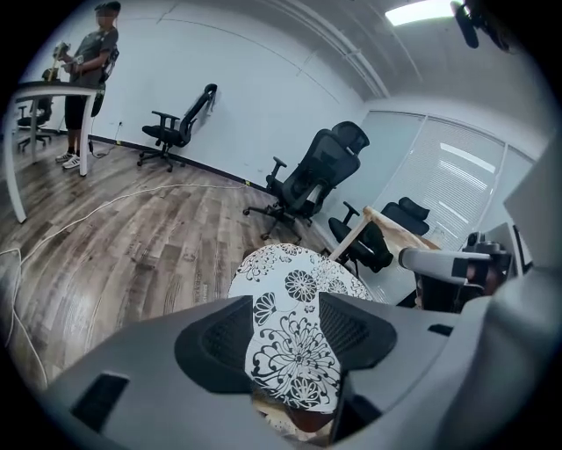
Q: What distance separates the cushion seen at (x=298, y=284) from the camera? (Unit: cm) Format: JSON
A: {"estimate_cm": 29.3}
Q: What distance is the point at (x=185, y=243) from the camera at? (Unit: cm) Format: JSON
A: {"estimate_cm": 68.6}
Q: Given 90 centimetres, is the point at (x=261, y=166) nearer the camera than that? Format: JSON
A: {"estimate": false}
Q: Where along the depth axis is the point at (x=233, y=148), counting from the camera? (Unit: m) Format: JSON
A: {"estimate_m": 1.785}
